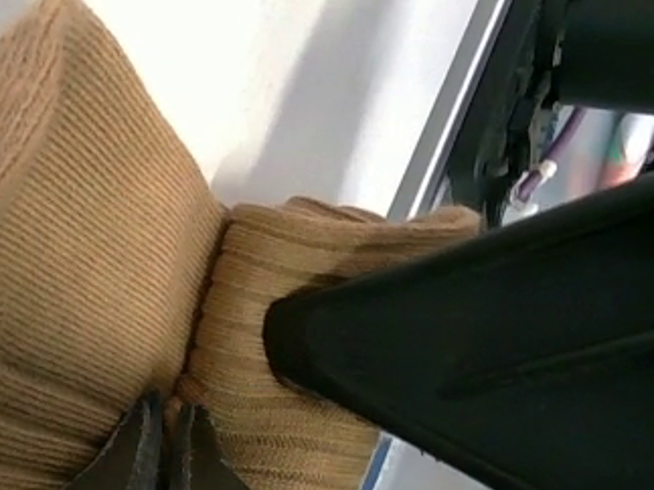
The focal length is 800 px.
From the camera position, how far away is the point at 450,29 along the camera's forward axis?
27.4 centimetres

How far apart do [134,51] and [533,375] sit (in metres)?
0.084

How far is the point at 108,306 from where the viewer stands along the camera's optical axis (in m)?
0.117

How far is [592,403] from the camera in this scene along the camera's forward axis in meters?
0.134

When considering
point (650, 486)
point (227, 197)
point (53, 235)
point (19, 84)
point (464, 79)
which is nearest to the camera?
point (19, 84)

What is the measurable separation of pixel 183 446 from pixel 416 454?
0.859 feet

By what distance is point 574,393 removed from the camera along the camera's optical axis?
0.135 m

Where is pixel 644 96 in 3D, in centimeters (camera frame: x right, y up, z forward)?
(12.4, 5.8, 34.2)

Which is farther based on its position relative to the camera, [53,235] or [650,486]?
[650,486]

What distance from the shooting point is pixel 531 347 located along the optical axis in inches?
5.40

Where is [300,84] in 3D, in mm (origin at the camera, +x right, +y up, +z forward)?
(-6, 36, 184)

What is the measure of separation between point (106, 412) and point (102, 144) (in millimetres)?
43

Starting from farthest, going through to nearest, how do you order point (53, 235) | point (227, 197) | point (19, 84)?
point (227, 197), point (53, 235), point (19, 84)

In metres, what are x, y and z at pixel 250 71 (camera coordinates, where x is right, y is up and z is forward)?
(-0.016, 0.034, 0.162)

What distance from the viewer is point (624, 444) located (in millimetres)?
132

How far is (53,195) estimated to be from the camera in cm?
10.4

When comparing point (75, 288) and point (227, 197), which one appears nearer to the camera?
point (75, 288)

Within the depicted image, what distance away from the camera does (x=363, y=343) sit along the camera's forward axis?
0.470 feet

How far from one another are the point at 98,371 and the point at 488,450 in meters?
0.066

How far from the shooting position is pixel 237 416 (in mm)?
147

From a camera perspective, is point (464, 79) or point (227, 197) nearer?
point (227, 197)

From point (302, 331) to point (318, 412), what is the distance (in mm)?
20

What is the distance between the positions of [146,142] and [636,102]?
0.275 meters
